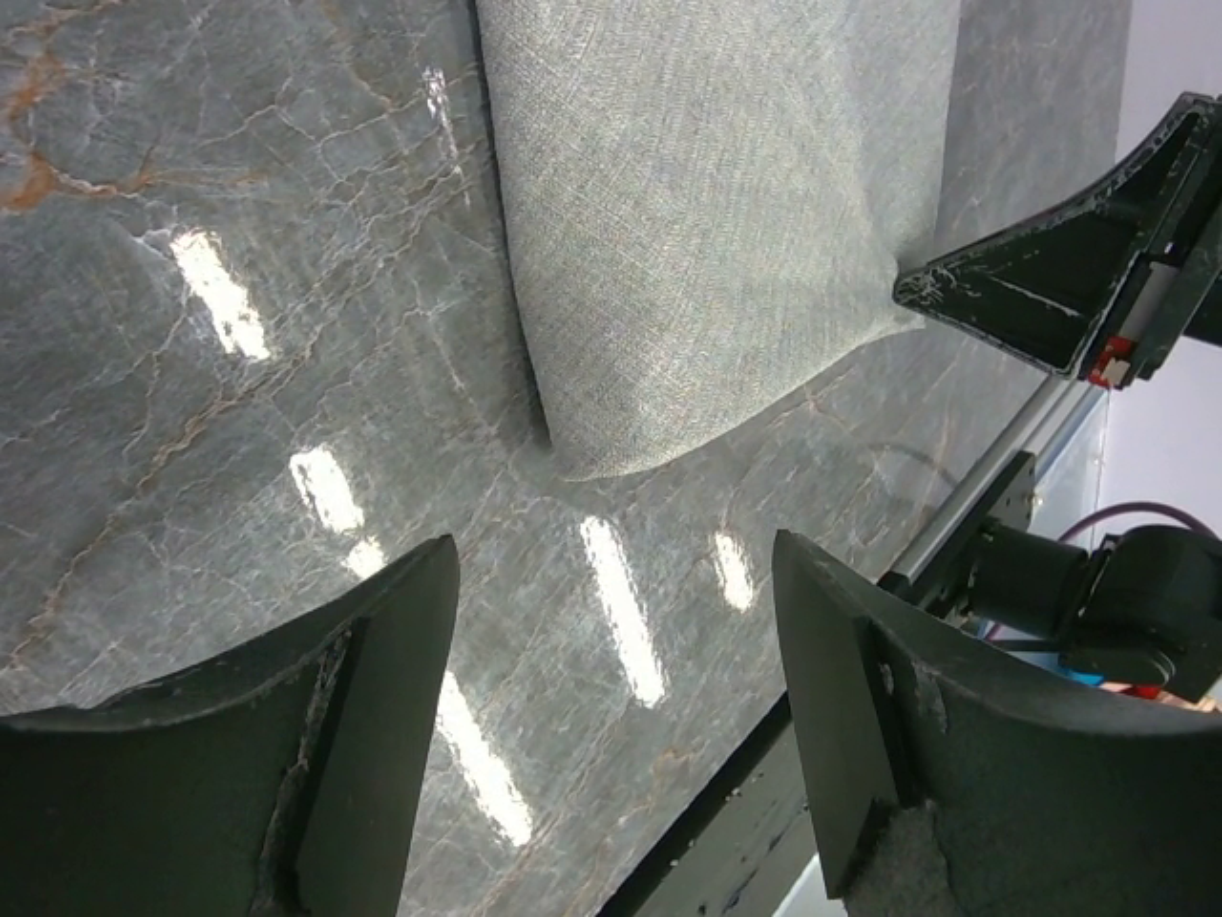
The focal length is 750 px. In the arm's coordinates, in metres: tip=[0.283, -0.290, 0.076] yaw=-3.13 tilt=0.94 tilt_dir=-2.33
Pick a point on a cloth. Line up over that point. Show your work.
Cloth: pixel (718, 163)
Going straight down, the gripper lands at: (436, 484)
Gap right in the image ≈ 0.089 m
Gap up in the image ≈ 0.085 m
Image right, in the arm's axes = (cos(yaw), sin(yaw)) = (cos(-3.13), sin(-3.13)) = (-1.000, -0.012)
Image up, in the arm's axes = (-sin(yaw), cos(yaw)) = (0.012, -1.000)
Move = gap right × image right + gap up × image up = 0.089 × (-1.000, -0.012) + 0.085 × (0.012, -1.000) = (-0.088, -0.086) m
Goal = tip + move = (0.283, -0.290) + (-0.088, -0.086) = (0.195, -0.376) m
Distance to move = √((-0.088)² + (-0.086)²) = 0.123 m
Lined up before the move (within 0.02 m)? 0.123 ≥ 0.02, so no
